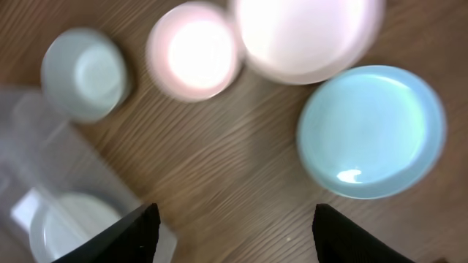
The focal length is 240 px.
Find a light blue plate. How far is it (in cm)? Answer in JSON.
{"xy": [371, 134], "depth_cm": 33.9}
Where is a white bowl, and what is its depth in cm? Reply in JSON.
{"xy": [83, 70], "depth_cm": 37.1}
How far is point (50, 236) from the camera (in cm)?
43.0
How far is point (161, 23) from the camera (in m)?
0.311
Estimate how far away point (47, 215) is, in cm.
42.3
